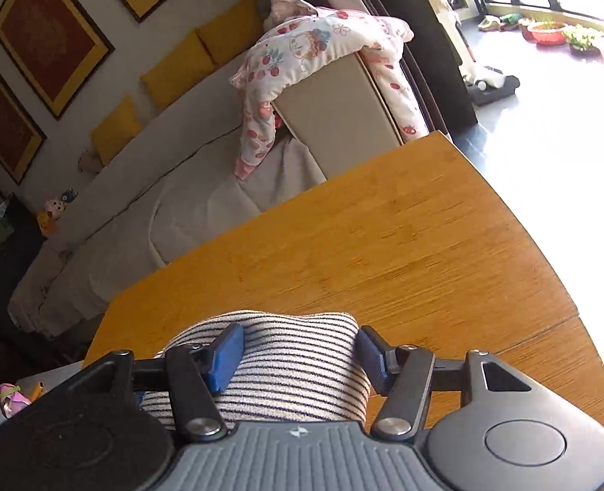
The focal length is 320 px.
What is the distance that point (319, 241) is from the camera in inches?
11.89

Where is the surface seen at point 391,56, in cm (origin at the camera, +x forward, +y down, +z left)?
(65.1, -45.0, -21.4)

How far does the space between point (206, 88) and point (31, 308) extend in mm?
1857

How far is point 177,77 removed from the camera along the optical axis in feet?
4.516

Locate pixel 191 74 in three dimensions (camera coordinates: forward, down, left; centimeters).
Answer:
(136.1, -84.7, 54.0)

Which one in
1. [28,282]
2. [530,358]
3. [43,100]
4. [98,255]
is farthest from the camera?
[28,282]

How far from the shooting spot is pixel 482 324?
0.525ft

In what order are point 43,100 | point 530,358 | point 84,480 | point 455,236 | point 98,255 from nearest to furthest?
point 84,480 < point 530,358 < point 455,236 < point 98,255 < point 43,100

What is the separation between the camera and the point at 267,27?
1.040 metres

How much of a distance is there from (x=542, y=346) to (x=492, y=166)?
3.687 ft

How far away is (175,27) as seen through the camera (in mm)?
1260

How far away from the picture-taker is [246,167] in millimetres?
831

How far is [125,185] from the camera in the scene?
164.9cm

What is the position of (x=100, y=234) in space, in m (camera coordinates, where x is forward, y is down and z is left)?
(1.614, -0.072, 1.171)

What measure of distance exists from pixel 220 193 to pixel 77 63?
1512mm

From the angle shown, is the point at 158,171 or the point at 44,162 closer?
the point at 158,171

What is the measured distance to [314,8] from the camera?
0.648 metres

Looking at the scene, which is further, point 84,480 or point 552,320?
point 552,320

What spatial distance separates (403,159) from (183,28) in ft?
5.050

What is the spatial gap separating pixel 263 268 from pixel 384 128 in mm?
592

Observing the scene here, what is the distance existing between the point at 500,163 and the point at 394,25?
26.99 inches

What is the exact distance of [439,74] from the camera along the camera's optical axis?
1070 millimetres

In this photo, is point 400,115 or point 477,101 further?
point 477,101
